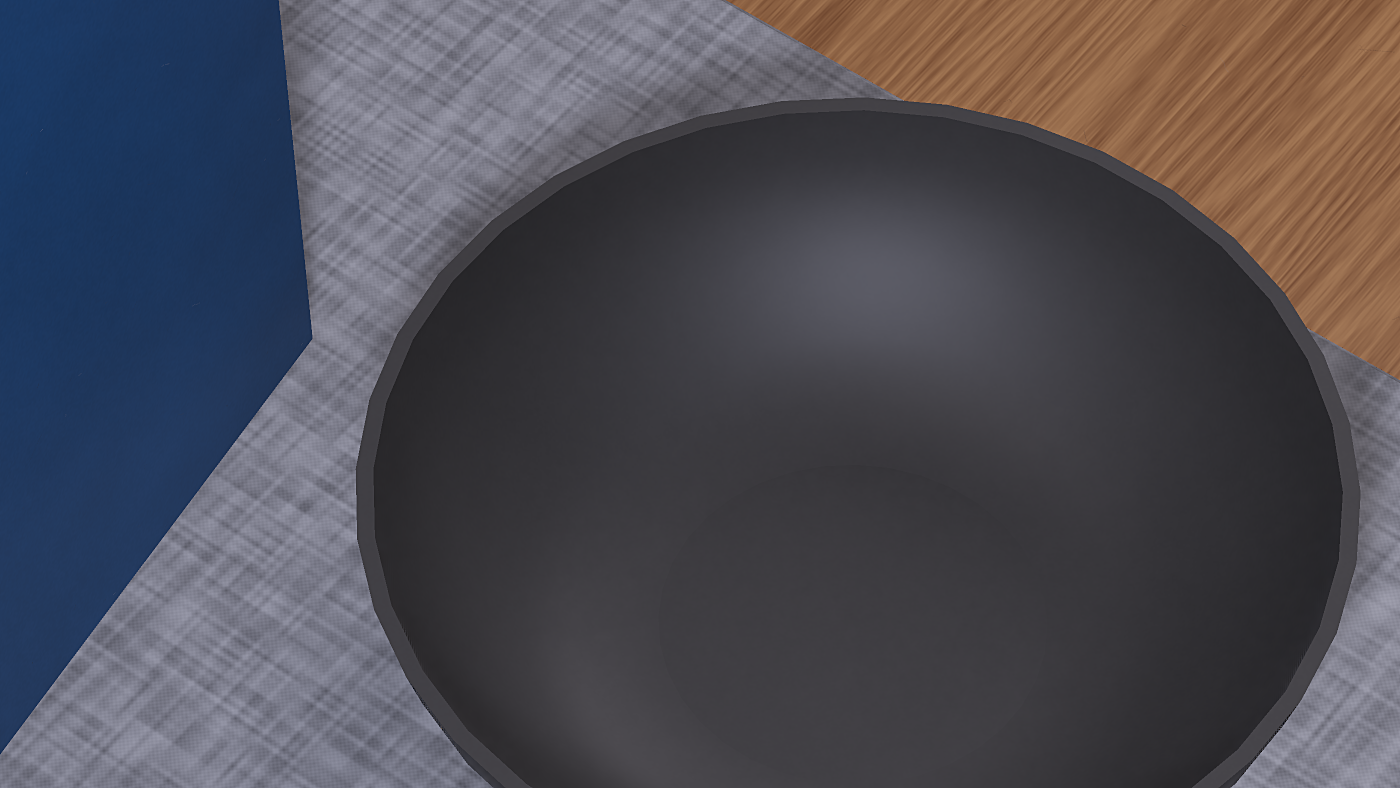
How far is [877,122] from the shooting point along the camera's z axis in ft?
3.18

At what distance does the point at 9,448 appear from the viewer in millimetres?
894

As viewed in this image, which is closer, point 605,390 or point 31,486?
point 31,486

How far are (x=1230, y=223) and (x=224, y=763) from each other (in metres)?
1.26

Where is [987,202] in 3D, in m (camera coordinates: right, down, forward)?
(0.052, -0.034, 0.974)

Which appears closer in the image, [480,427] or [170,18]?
[170,18]

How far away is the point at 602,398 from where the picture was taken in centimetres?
97.0

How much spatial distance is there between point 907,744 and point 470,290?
11.0cm

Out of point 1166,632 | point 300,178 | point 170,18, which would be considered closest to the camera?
point 170,18

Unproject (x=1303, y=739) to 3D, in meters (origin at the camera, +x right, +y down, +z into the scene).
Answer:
(0.105, 0.060, 0.941)

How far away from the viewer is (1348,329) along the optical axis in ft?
6.99

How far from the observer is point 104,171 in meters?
0.89

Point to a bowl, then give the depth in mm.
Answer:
(857,469), 972 mm

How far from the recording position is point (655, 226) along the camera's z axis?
97.2cm

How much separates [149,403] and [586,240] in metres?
0.09

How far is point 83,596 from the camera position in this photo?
94.7cm

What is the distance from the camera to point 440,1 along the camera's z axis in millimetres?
1045

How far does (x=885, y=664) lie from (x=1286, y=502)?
0.246 feet
